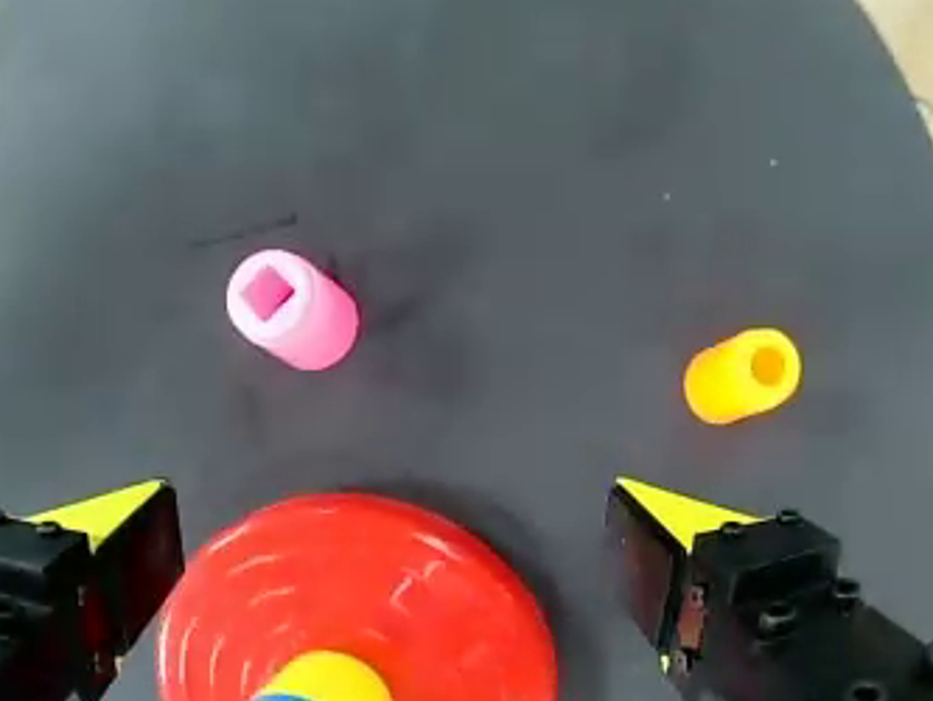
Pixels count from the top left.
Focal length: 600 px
Hooking the orange cylinder seen at x=741, y=374 and towing it leftward across the picture would take it which way, toward the centre or away from the centre? Format: JSON
Answer: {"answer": "toward the centre"}
If a robot misplaced the pink cylinder seen at x=287, y=304 onto the orange cylinder seen at x=741, y=374's location, which direction in the image fixes it, left or right? Format: JSON
Answer: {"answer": "left"}
